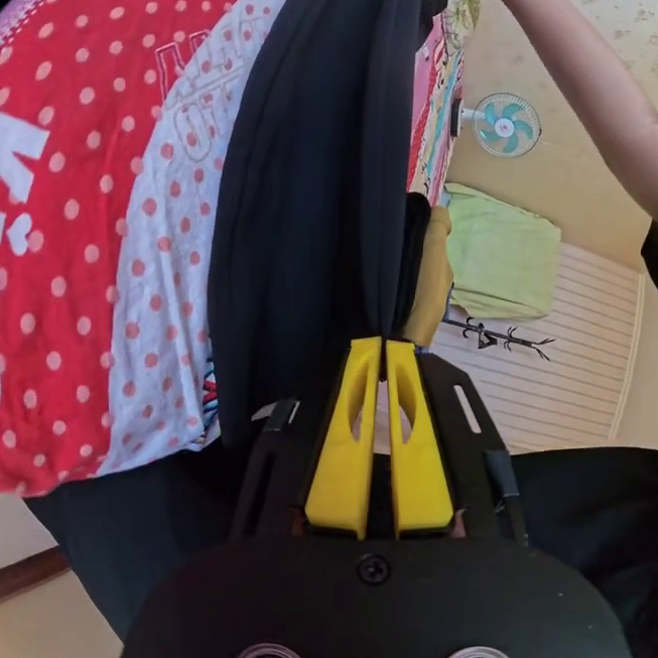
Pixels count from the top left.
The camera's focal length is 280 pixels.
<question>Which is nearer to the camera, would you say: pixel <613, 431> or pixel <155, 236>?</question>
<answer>Pixel <155, 236> is the nearer one.</answer>
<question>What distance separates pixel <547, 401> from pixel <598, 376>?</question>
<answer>approx 0.56 m</answer>
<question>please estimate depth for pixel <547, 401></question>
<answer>1.90 m or so.</answer>
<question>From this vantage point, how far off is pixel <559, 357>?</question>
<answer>1.86 m or so.</answer>
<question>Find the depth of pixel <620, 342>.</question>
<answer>Around 1.64 m.</answer>
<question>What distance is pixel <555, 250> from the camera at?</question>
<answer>About 1.67 m from the camera.</answer>
